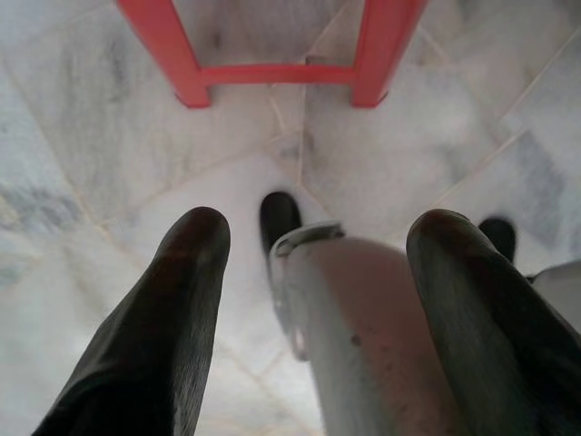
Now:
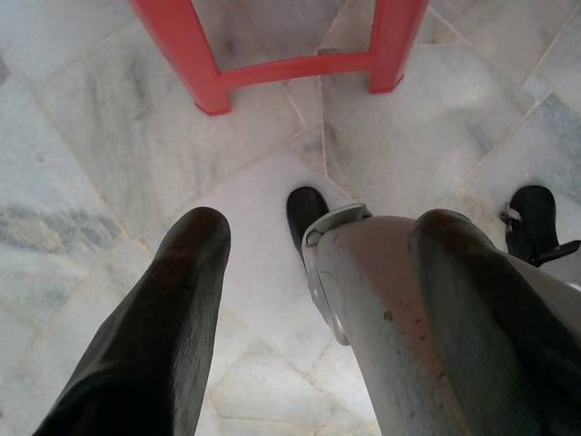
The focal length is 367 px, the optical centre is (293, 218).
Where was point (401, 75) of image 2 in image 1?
[385, 93]
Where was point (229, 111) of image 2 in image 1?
[208, 106]
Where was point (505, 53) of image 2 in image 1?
[488, 84]
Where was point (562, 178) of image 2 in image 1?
[527, 214]
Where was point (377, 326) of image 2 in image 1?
moved
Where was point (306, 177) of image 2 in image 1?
[280, 182]
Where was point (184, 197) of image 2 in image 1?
[153, 188]
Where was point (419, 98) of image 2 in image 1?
[401, 118]
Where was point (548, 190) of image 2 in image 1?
[512, 225]
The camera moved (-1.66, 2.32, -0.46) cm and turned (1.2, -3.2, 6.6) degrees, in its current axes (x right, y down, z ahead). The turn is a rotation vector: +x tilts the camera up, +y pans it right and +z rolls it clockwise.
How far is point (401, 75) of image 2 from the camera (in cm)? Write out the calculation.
In image 1: (385, 93)
Lens distortion: small
Without the rotation = (385, 93) rotated by (-1.2, 3.2, -6.6) degrees = (392, 89)
Disparity in y = 89 - 75 = 14 px
Pixels from centre = 89 - 218 = -129 px
Depth = (focal length × move down - pixels from centre × move ahead) / disparity = (367 × 2.32 - (-129) × (-0.46)) / 14 = (851.44 - 59.34) / 14 = 792.1 / 14 = 56.6 cm
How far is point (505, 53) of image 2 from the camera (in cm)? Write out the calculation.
In image 1: (488, 84)
Lens distortion: small
Without the rotation = (488, 84) rotated by (-1.2, 3.2, -6.6) degrees = (496, 66)
Disparity in y = 66 - 53 = 13 px
Pixels from centre = 66 - 218 = -152 px
Depth = (focal length × move down - pixels from centre × move ahead) / disparity = (367 × 2.32 - (-152) × (-0.46)) / 13 = (851.44 - 69.92) / 13 = 781.52 / 13 = 60.1 cm
